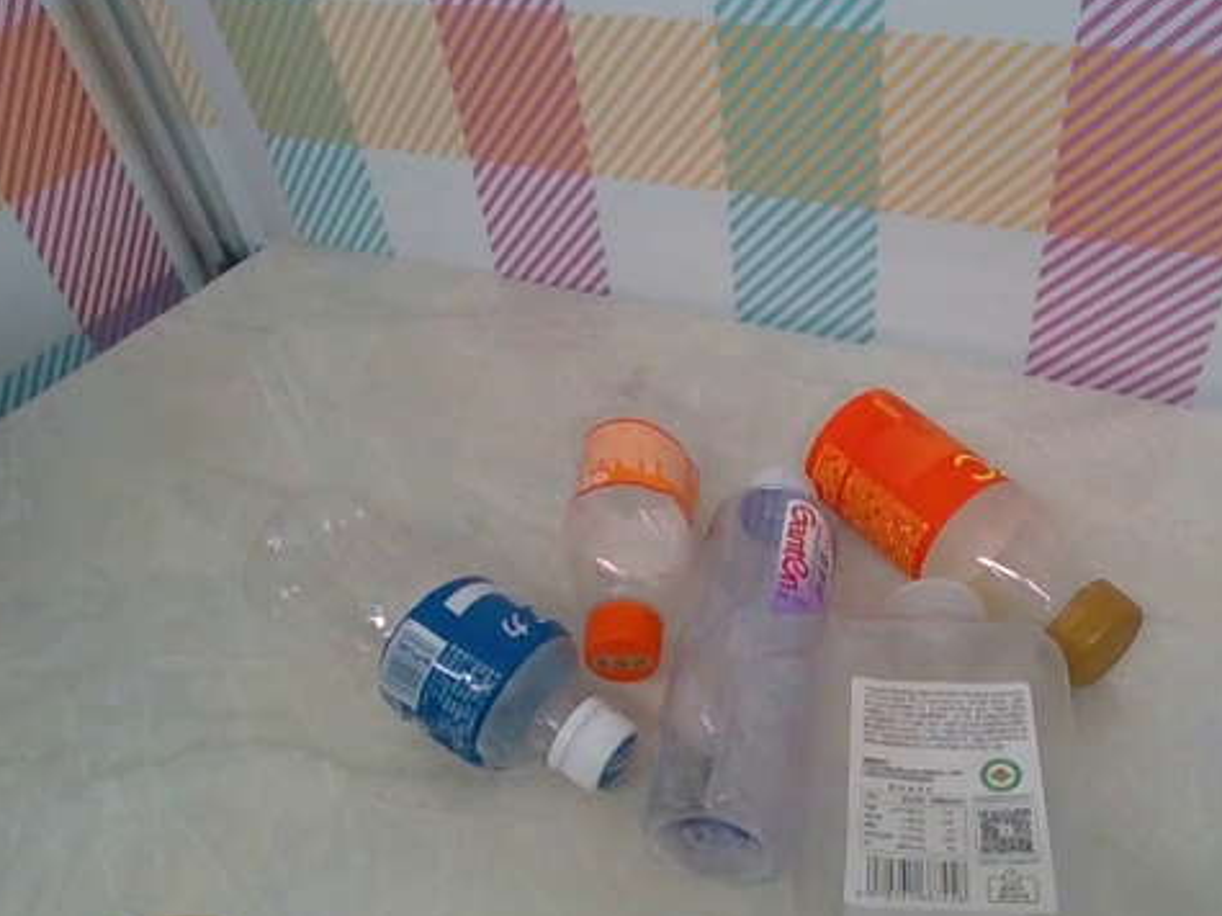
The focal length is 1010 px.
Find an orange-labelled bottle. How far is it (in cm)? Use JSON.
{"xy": [899, 477], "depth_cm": 41.2}
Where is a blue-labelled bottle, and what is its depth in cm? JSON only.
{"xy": [474, 670], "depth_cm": 35.7}
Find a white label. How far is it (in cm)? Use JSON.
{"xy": [950, 827], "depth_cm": 30.6}
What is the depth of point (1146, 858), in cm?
34.7
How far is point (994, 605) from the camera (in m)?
0.392
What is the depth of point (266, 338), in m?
0.640
